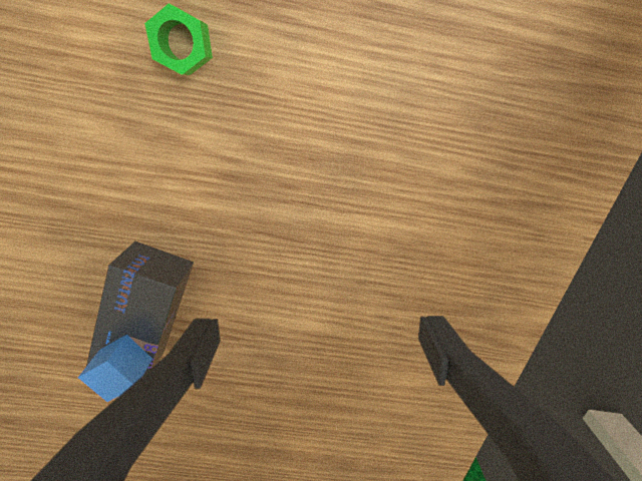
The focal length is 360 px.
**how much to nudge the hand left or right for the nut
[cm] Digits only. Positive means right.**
-9

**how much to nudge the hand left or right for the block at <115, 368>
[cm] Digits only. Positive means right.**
-14

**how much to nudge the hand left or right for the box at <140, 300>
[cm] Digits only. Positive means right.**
-13

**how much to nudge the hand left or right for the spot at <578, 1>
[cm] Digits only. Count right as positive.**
+16

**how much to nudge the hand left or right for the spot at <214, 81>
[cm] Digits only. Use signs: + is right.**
-7

